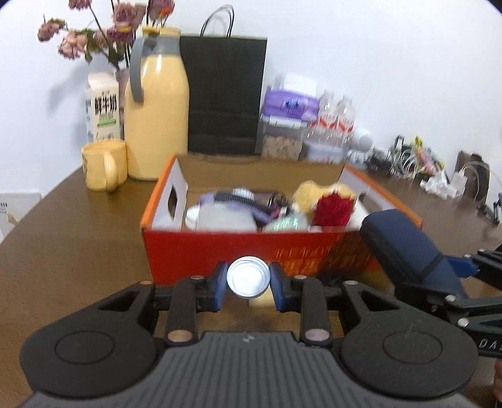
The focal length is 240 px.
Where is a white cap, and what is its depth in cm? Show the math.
Position in the image: (248, 281)
Endpoints: (248, 256), (248, 299)
Apparent span = 299 - 256 = 43 px
True span ≈ 2.5 cm
Depth = focal length × true span / apparent span = 240 × 2.5 / 43 = 14.0 cm
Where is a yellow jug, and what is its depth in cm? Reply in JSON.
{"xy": [157, 104], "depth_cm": 37.8}
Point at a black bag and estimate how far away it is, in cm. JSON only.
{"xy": [224, 94], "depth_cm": 51.8}
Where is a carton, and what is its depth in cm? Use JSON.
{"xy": [103, 108], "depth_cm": 42.5}
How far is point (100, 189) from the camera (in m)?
0.385
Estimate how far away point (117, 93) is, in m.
0.438
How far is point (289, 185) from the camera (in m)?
0.433
